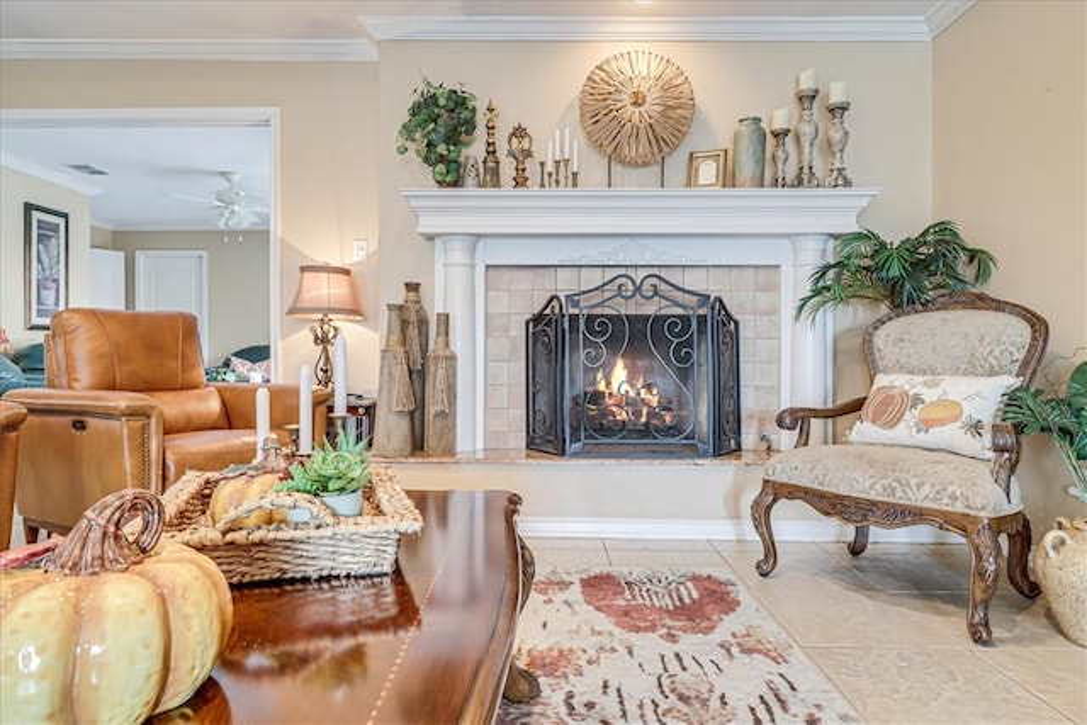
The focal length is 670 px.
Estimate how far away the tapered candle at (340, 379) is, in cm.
134.5
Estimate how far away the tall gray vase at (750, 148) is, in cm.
315.8
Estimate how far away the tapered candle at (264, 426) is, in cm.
125.5
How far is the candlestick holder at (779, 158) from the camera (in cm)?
318.2
